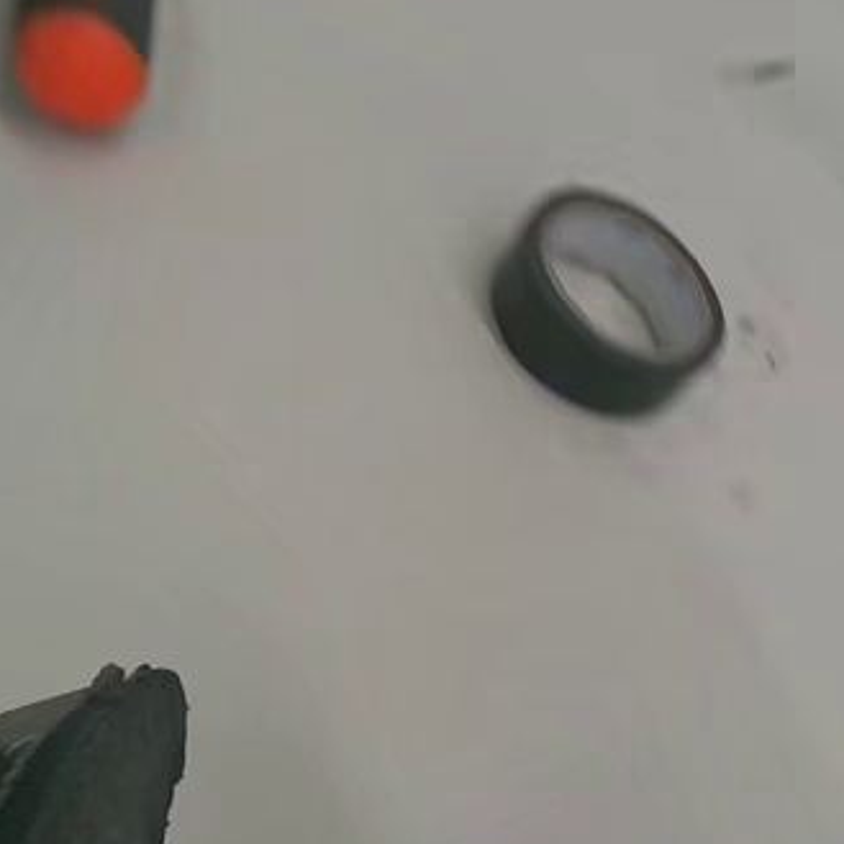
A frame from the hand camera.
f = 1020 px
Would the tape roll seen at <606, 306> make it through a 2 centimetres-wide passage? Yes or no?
No
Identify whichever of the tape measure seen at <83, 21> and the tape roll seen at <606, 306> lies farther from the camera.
The tape roll is more distant.
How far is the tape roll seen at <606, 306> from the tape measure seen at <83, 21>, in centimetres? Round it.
Roughly 11 centimetres.
